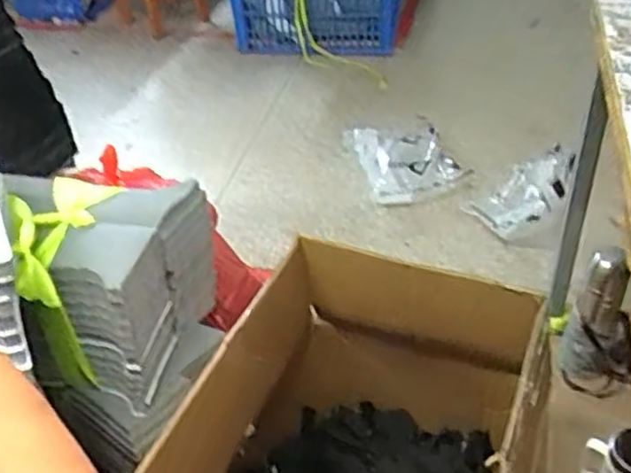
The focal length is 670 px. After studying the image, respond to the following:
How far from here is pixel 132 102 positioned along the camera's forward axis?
2.29 metres

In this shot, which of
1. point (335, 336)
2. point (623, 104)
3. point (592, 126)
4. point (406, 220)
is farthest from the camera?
point (406, 220)

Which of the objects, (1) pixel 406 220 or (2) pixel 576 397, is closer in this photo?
(2) pixel 576 397

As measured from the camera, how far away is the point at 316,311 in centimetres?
102.1

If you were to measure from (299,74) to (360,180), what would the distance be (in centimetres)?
74.4

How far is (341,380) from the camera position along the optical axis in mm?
1111

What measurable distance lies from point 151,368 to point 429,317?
0.38m

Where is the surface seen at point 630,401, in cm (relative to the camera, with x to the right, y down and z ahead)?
(49.7, 26.1, 103.2)

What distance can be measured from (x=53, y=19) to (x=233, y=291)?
6.344 ft

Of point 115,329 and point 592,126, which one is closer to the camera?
point 115,329

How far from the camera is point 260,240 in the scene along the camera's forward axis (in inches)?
63.80

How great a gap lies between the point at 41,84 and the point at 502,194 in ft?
3.59

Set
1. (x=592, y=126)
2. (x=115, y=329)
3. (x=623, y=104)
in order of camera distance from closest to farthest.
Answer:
(x=623, y=104) → (x=115, y=329) → (x=592, y=126)

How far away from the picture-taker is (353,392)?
3.651 ft

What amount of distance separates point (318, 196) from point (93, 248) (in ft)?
3.21

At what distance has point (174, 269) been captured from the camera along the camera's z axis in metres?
0.93

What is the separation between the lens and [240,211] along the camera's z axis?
1837 mm

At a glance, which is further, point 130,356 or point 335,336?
point 335,336

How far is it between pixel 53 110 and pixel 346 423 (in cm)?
70.6

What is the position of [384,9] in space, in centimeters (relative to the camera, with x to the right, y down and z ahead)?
(23.9, -79.0, 232.2)

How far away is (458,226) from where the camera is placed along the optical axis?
5.408 ft

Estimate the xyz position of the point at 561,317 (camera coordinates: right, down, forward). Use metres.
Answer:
(0.428, 0.141, 1.146)

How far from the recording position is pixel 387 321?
92.5 centimetres
